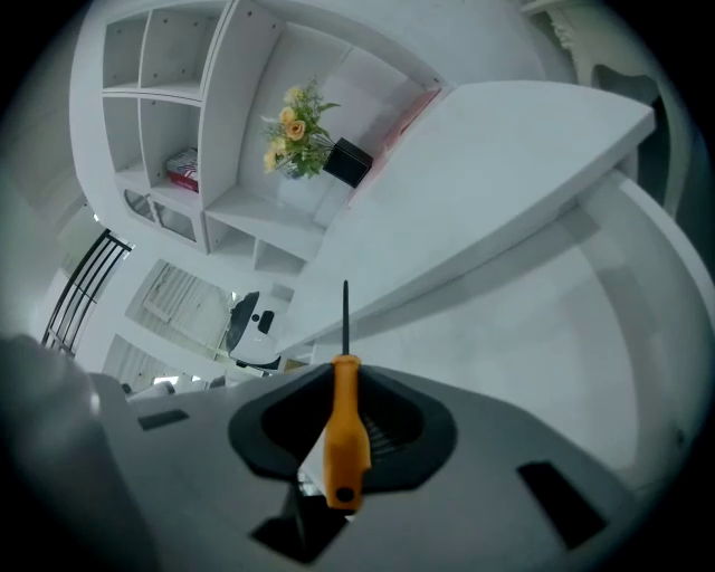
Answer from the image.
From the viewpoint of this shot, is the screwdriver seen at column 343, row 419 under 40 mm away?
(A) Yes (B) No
B
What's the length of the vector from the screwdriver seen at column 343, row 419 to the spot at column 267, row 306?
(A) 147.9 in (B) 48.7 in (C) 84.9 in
B
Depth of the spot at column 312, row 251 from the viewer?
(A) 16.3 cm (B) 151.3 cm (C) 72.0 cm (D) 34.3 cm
C
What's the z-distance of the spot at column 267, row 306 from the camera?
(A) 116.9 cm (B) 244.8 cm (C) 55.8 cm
A
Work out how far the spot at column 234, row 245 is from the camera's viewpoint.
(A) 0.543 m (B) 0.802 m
B
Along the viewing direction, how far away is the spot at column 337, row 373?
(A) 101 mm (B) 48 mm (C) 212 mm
A
